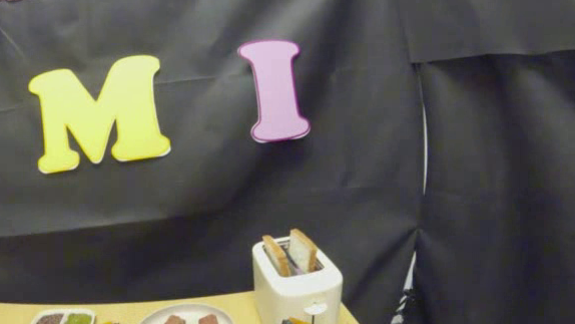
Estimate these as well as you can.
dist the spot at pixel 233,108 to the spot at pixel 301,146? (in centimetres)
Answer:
21.2 centimeters.
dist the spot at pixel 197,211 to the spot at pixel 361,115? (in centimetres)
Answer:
56.0 centimeters.
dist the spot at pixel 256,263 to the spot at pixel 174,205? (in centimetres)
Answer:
30.6 centimeters.
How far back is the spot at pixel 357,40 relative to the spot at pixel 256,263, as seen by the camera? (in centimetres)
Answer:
35.5 centimeters.
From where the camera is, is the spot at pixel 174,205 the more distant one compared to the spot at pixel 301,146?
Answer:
No.
